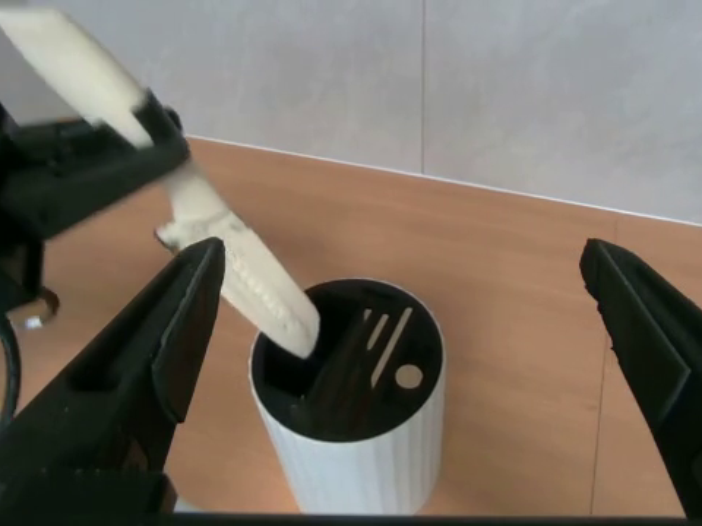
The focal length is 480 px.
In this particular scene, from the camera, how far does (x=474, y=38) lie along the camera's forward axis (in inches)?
23.82

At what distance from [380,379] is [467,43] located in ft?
1.57

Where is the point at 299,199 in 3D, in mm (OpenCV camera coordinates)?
(-88, -108, 822)

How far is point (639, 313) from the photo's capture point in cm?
9.9

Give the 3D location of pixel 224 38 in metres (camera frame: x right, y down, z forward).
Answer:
(-0.202, -0.360, 0.771)

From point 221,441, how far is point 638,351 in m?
0.51

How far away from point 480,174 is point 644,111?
23.9 centimetres

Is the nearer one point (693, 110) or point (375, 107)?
point (693, 110)

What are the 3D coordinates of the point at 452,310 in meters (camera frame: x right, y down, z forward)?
(0.135, 0.063, 0.629)

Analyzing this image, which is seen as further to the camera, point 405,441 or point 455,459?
point 455,459

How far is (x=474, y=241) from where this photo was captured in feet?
2.33

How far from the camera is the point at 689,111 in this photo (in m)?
0.56

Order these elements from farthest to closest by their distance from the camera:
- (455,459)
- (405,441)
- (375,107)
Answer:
1. (375,107)
2. (455,459)
3. (405,441)

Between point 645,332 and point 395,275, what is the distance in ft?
1.92

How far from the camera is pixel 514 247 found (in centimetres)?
69.1

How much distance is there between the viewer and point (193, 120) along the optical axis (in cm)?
93.3

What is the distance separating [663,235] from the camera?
2.174 feet

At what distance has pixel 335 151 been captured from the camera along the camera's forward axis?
838 millimetres

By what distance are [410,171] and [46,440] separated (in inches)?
30.08

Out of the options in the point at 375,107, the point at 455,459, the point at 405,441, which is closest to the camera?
the point at 405,441

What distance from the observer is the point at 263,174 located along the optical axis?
2.870ft

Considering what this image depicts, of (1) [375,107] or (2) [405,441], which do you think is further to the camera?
(1) [375,107]

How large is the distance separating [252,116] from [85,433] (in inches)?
33.60
